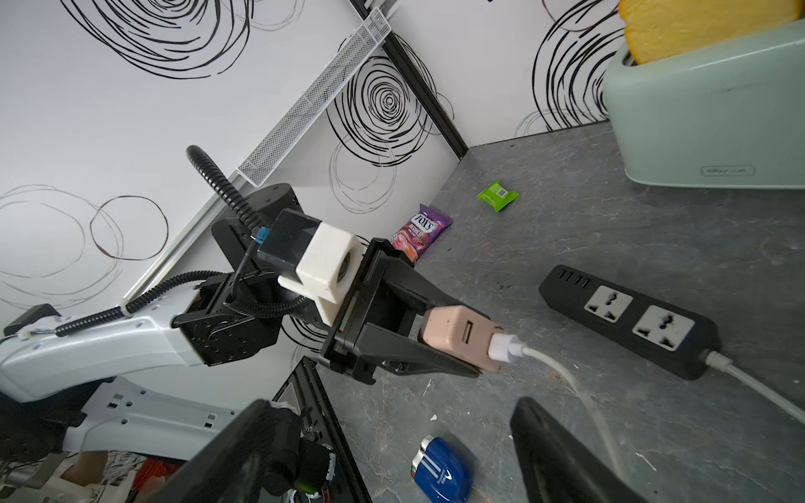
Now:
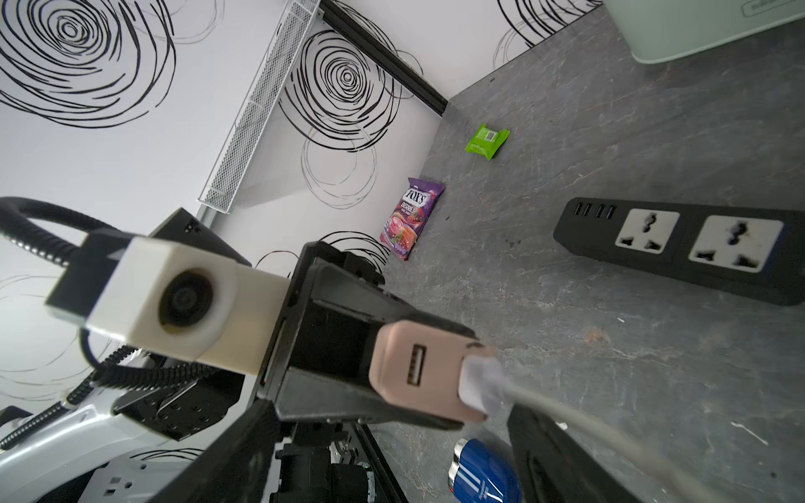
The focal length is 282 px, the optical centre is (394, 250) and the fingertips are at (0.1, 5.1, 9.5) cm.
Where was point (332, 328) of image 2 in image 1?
[387, 303]
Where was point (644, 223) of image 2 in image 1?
[607, 298]
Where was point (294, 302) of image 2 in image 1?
[363, 279]
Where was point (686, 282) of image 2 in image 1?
[627, 348]
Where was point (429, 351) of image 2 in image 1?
[474, 325]
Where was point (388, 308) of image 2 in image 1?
[442, 297]
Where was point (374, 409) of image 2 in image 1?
[428, 356]
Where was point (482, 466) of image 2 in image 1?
[444, 458]
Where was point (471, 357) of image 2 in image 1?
[497, 334]
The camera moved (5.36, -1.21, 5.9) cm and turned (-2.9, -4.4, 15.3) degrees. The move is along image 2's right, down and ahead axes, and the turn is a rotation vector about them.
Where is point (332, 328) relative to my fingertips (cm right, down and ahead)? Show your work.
Same point in image 1: (387, 303)
Lens distortion: small
With the camera's turn undone = (387, 303) rotated by (2.9, 4.4, -15.3) degrees = (421, 286)
Disparity in x = 421 - 332 = 89 px
Pixels from centre = 421 - 394 = 27 px
Depth = (focal length * move right - pixels from centre * move ahead) / disparity = (282 * 5.36 - 27 * 5.9) / 89 = (1511.52 - 159.3) / 89 = 1352.22 / 89 = 15.2 cm
Right of the camera ≈ -3.3 cm
Down from the camera ≈ 3.9 cm
From the fingertips = (right, down, depth) - fingertips = (-3.3, 3.9, 15.2) - (0.1, 5.1, 9.5) = (-3.4, -1.2, 5.7) cm
Between the fingers? no
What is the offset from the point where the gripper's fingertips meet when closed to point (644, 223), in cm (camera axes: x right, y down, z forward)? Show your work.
Same point in image 1: (607, 298)
Lens distortion: small
With the camera's turn undone = (607, 298) rotated by (2.9, 4.4, -15.3) degrees = (646, 222)
Disparity in x = 646 - 644 = 2 px, too small to triangulate
Estimated depth ≈ 23.5 cm
Right of the camera ≈ 20.9 cm
Down from the camera ≈ -2.1 cm
From the fingertips = (right, down, depth) - fingertips = (20.9, -2.1, 23.5) - (0.1, 5.1, 9.5) = (20.8, -7.2, 14.0) cm
Between the fingers? no
